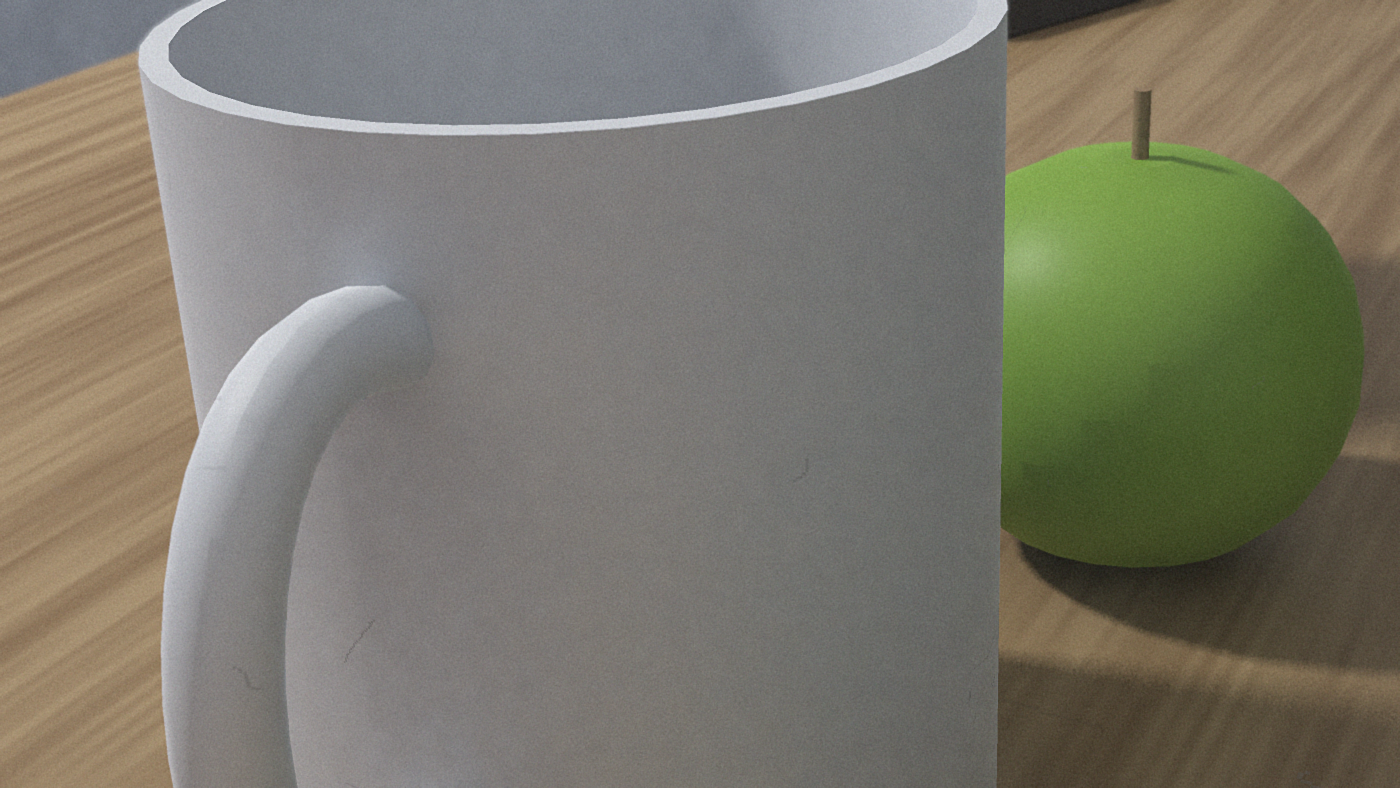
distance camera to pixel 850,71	24.7 centimeters
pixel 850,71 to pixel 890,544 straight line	7.1 centimeters
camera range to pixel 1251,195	28.2 centimeters
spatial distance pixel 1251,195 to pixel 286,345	16.2 centimeters
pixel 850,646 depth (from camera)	20.3 centimeters
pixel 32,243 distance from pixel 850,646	32.2 centimeters
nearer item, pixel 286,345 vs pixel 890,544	pixel 286,345
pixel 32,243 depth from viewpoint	46.9 centimeters
